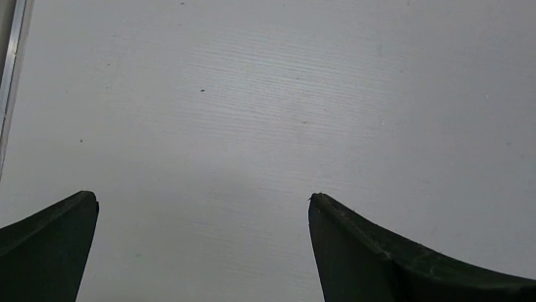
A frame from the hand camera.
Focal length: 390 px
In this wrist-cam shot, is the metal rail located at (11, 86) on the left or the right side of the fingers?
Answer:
left
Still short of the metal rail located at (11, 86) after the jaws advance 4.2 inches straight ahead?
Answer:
yes
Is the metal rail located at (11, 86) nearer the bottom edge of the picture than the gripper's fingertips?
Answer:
no
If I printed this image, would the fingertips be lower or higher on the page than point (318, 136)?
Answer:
lower
